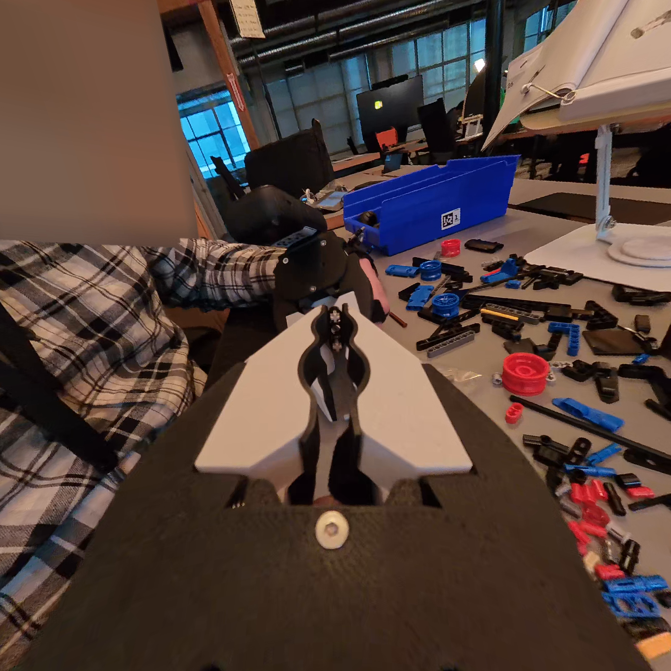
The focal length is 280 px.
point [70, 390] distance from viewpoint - 20.5 centimetres
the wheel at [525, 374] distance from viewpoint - 22.6 centimetres
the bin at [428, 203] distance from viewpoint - 50.9 centimetres
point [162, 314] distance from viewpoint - 33.4 centimetres
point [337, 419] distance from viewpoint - 25.4 centimetres
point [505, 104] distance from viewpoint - 43.1 centimetres
